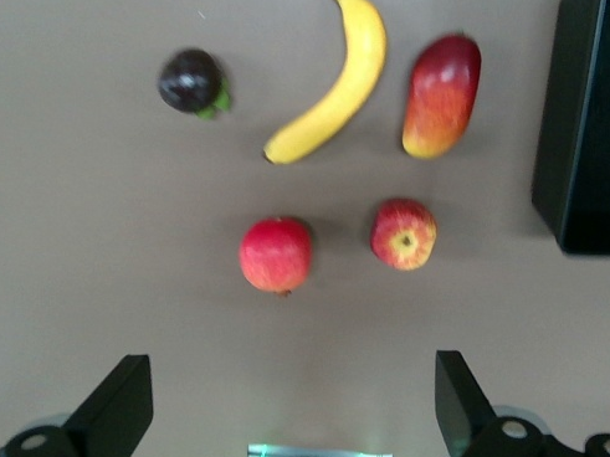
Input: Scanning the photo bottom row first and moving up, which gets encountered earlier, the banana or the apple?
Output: the apple
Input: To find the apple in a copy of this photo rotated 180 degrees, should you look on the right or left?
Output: left
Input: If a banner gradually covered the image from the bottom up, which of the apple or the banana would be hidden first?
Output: the apple
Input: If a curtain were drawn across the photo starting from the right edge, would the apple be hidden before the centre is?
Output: yes
